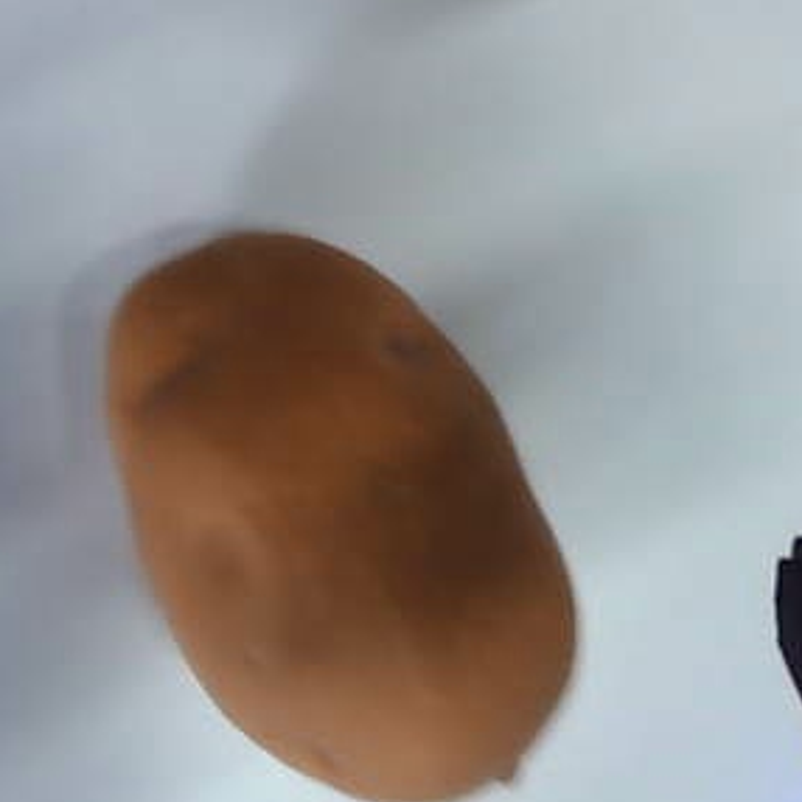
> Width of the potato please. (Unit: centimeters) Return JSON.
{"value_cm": 5.6}
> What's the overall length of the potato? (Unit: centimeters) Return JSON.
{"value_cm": 8.7}
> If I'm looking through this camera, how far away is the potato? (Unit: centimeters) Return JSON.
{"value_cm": 16.5}
